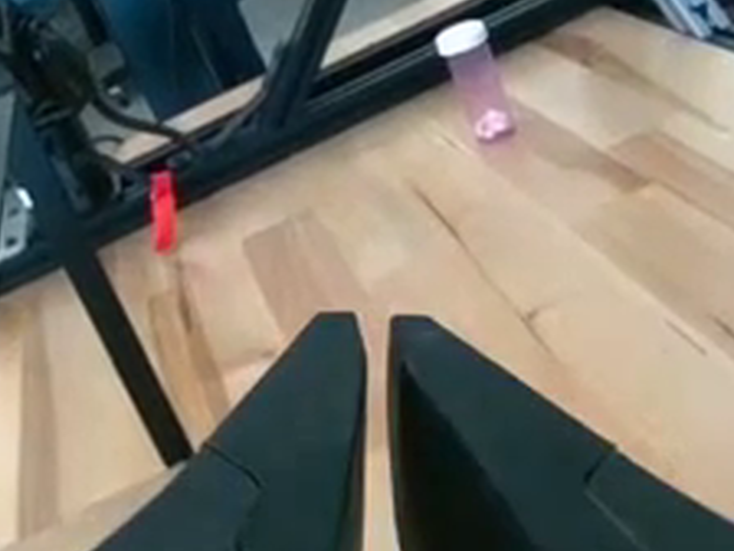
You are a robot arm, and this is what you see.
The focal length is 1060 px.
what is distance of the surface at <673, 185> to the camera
46.7 cm
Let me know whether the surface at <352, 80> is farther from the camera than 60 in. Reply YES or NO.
NO
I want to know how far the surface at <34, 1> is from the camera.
97.2 cm
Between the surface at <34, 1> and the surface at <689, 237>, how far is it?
74.2 cm
